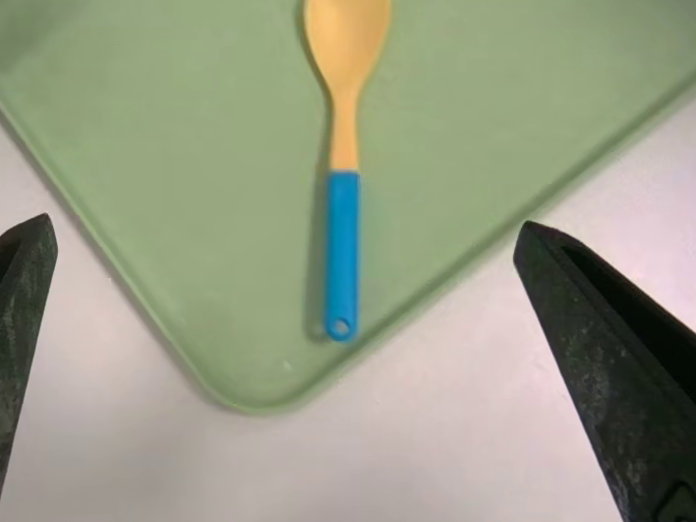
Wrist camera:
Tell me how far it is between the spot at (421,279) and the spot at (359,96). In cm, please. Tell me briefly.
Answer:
It comes to 9.2 cm.
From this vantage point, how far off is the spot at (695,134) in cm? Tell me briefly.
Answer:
It's about 31.6 cm away.
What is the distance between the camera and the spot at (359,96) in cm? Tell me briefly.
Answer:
Maybe 30.8 cm.
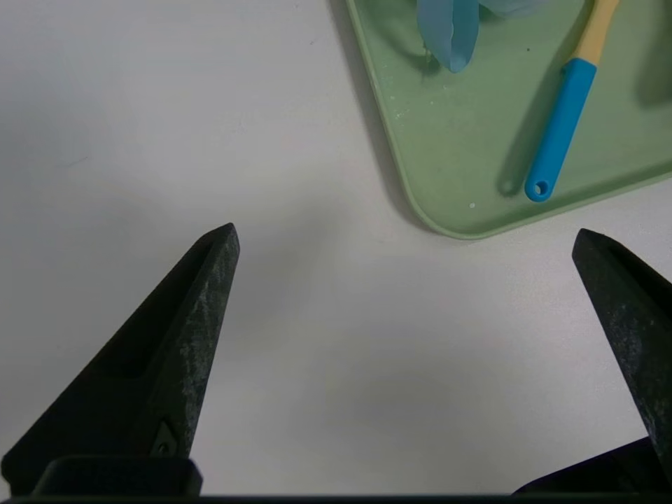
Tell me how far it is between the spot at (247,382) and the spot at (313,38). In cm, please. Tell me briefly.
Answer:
It comes to 17.7 cm.
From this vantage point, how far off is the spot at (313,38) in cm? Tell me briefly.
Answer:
It's about 22.6 cm away.
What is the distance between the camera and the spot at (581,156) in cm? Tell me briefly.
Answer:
Maybe 23.1 cm.
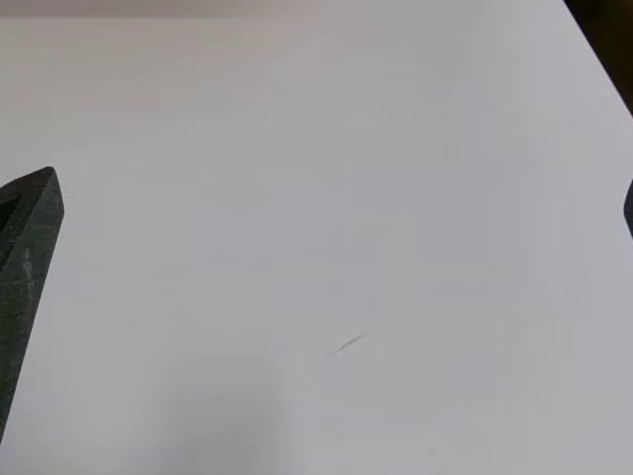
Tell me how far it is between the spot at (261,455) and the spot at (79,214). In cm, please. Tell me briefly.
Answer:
It comes to 13.1 cm.
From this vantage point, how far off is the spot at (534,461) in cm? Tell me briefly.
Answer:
It's about 29.9 cm away.
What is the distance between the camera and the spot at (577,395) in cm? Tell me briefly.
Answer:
Maybe 32.1 cm.
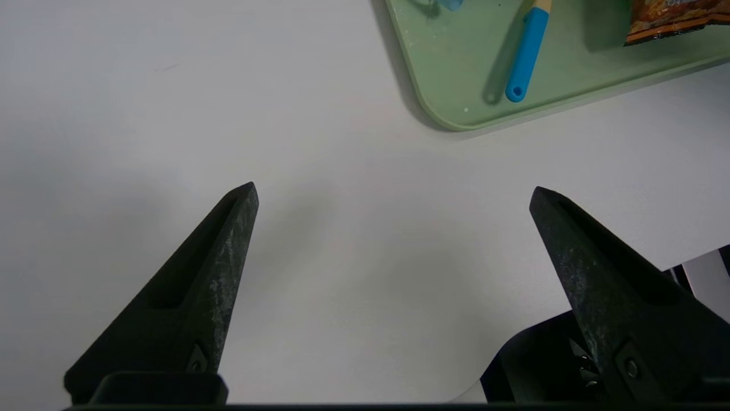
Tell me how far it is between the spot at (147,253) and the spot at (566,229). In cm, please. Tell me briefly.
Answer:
It comes to 22.1 cm.
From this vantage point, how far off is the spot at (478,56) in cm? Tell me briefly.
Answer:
It's about 26.1 cm away.
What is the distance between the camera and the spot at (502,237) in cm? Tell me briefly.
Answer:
Maybe 25.7 cm.
